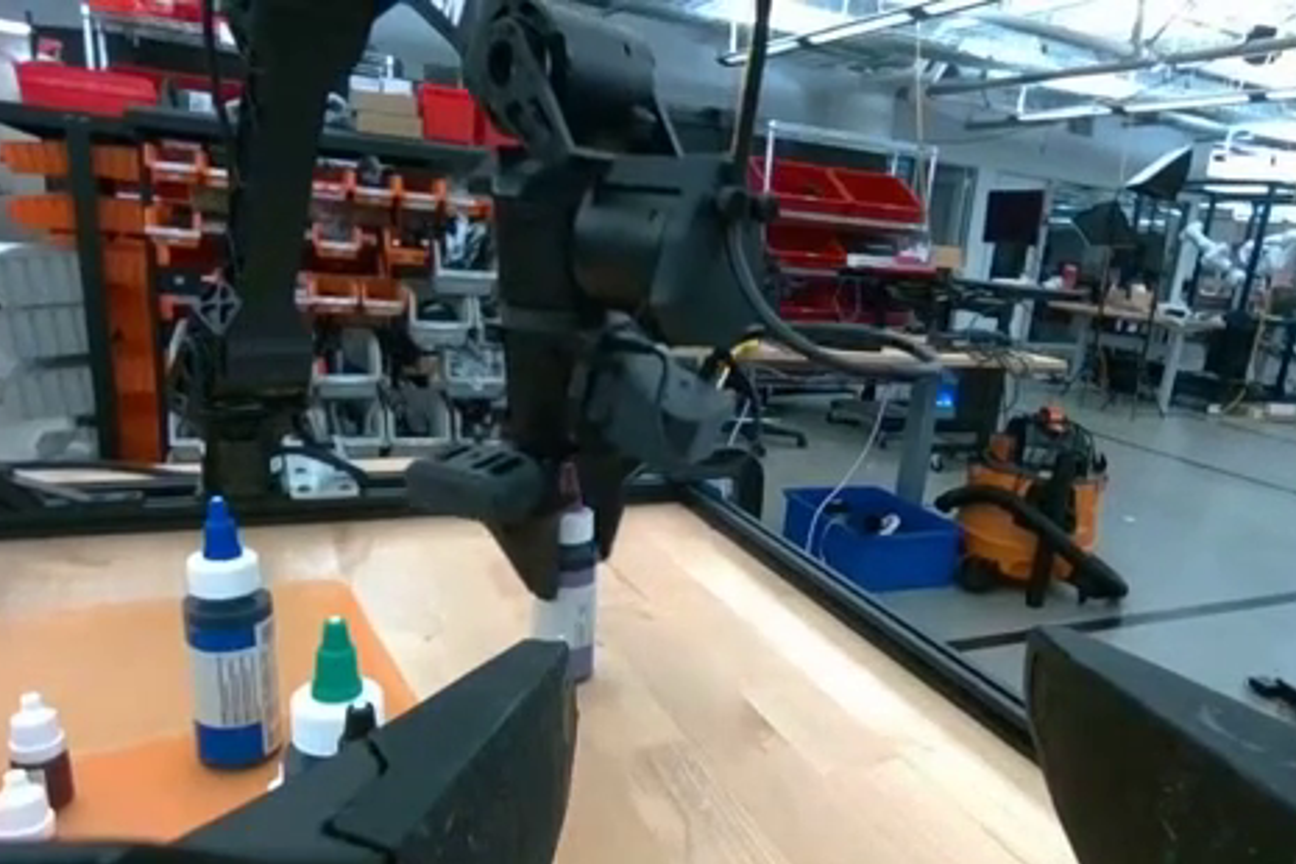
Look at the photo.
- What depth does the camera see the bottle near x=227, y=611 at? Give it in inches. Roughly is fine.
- 14 in.
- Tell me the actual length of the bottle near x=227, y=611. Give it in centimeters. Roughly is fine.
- 12 cm.
